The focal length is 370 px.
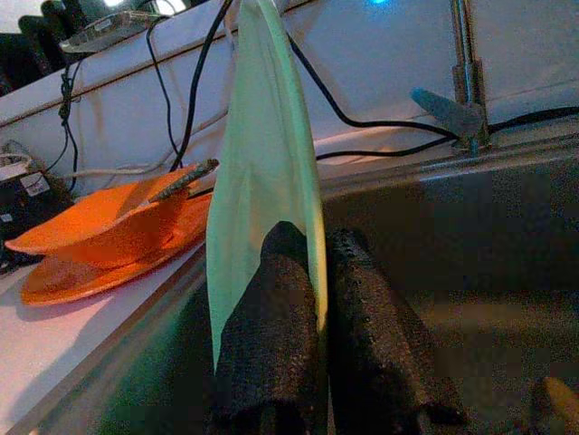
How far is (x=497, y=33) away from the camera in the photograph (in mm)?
368

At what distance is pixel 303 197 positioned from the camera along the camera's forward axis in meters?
0.08

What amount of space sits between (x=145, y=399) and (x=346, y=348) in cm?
20.7

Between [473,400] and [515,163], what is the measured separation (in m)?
0.22

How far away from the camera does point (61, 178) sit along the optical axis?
0.64m

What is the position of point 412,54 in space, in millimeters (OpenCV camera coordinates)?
(135, -171, 384)

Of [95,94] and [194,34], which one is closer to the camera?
[194,34]

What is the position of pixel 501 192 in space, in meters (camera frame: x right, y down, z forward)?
(0.205, -0.021, 0.340)

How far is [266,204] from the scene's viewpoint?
0.16 m

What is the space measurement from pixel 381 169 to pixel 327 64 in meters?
0.14

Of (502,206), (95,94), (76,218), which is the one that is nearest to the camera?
(502,206)

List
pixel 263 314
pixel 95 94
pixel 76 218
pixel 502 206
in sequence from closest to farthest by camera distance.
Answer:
pixel 263 314, pixel 502 206, pixel 76 218, pixel 95 94

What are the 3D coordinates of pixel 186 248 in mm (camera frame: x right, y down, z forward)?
(-102, 35, 374)

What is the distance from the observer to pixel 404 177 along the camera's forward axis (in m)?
0.38

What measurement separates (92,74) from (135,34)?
0.334 feet

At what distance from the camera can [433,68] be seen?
1.258 feet

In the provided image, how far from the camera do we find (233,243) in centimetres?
17.6

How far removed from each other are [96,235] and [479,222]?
0.36 meters

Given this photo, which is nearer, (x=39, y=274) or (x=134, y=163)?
(x=39, y=274)

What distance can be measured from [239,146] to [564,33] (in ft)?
1.24

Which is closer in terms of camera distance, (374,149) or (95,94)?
(374,149)

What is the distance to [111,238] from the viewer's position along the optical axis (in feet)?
1.05

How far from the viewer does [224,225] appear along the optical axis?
179 mm
